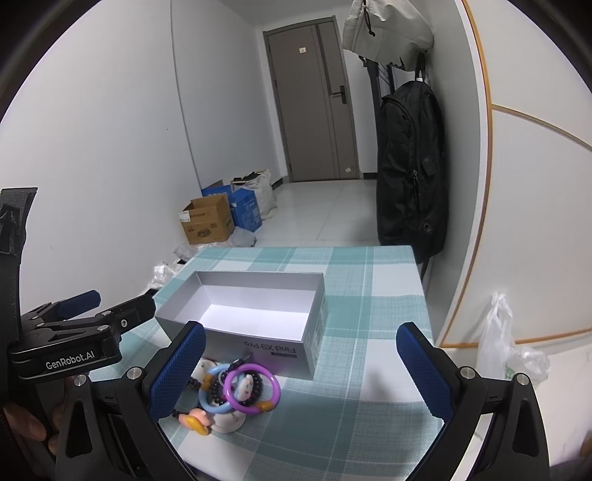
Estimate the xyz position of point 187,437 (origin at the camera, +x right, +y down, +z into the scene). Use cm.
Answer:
(-11.0, 17.3, 14.6)

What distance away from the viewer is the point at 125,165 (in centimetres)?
80.3

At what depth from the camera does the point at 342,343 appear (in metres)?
0.233

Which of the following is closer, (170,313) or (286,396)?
(286,396)

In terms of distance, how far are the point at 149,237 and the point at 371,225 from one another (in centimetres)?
133.1

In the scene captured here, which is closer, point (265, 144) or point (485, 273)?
point (485, 273)

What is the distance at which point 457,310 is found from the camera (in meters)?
0.410

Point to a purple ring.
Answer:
[252, 389]

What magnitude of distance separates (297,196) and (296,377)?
2.045 m

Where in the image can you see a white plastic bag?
(507, 340)

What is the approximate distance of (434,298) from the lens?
21.76 inches

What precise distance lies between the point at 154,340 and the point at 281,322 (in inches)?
7.57

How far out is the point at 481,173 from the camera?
10.26 inches

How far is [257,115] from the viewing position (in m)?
1.969

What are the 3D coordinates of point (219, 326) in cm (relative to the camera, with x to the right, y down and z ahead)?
(-11.0, 9.3, 27.9)

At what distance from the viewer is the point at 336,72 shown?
5.880 feet

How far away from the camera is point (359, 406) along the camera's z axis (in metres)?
0.166

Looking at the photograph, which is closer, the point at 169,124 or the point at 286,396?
the point at 286,396

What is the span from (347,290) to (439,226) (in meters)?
0.297
